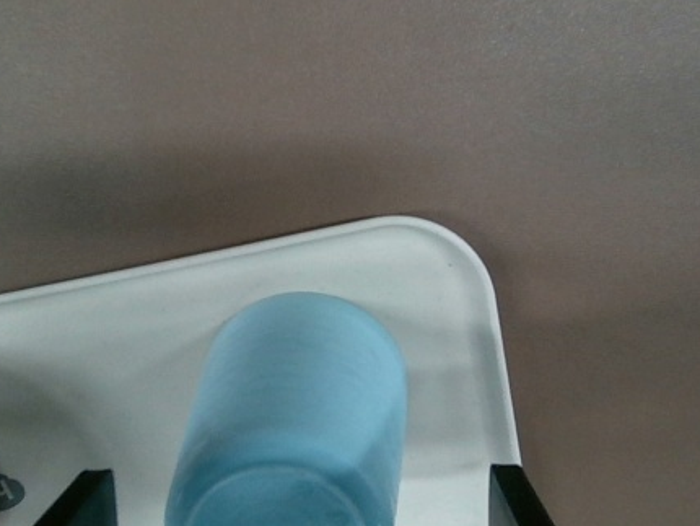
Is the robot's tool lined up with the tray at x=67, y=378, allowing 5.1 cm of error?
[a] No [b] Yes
a
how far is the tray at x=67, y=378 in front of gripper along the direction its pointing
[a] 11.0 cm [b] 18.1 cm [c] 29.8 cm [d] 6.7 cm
d
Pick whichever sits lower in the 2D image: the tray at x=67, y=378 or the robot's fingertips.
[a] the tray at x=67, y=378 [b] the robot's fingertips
b
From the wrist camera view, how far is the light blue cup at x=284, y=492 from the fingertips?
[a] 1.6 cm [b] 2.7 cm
b
